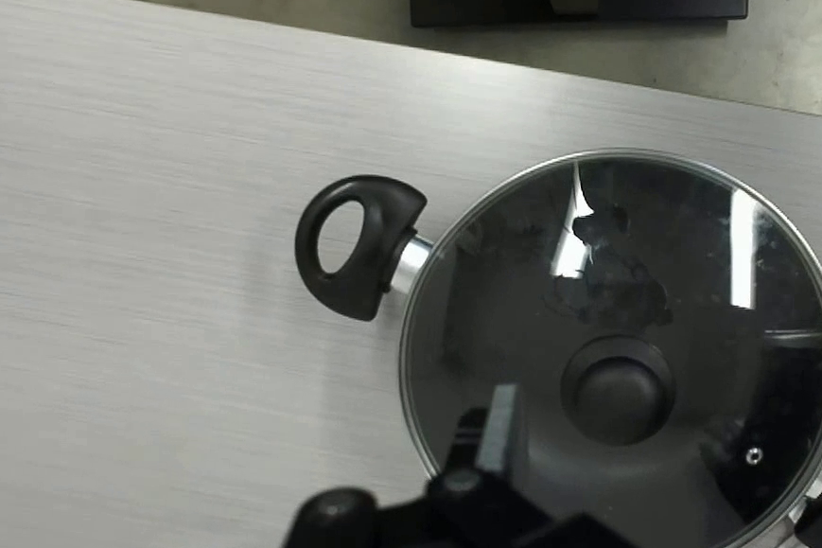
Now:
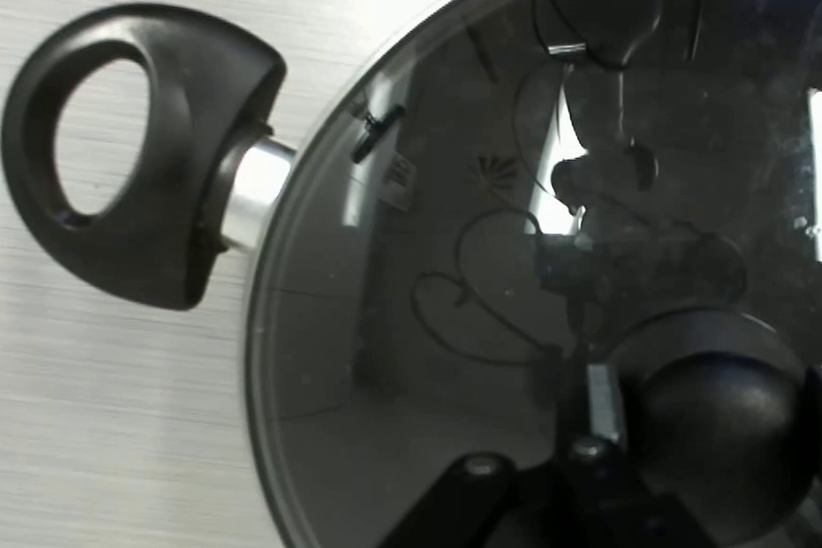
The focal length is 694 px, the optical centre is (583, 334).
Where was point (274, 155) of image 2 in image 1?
[419, 246]
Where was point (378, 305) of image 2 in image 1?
[468, 325]
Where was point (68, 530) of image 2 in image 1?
[268, 446]
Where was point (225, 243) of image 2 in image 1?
[391, 289]
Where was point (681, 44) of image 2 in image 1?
[629, 200]
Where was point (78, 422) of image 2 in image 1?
[279, 380]
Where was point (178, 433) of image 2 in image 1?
[337, 390]
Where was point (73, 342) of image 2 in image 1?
[280, 332]
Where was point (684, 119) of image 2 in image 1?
[630, 238]
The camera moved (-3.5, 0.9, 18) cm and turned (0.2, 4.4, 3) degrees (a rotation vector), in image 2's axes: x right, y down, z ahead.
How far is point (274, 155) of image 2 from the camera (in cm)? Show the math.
Match in image 1: (419, 246)
Lens distortion: small
With the camera's turn undone = (419, 246) rotated by (-0.2, -4.4, -3) degrees = (357, 257)
Disparity in y = 257 − 155 = 102 px
Pixels from centre = 257 − 334 = -77 px
Depth = (focal length × move down − pixels from centre × move ahead) / disparity = (694 × 0.9 − (-77) × 18) / 102 = (624.6 − (-1386)) / 102 = 2010.6 / 102 = 19.7 cm
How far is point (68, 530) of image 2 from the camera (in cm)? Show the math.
Match in image 1: (268, 446)
Lens distortion: small
With the camera's turn undone = (268, 446) rotated by (-0.2, -4.4, -3) degrees = (208, 471)
Disparity in x = 208 − 68 = 140 px
Pixels from centre = 208 − 583 = -375 px
Depth = (focal length × move right − pixels from centre × move ahead) / disparity = (694 × (-3.5) − (-375) × 18) / 140 = (-2429 − (-6750)) / 140 = 4321 / 140 = 30.9 cm
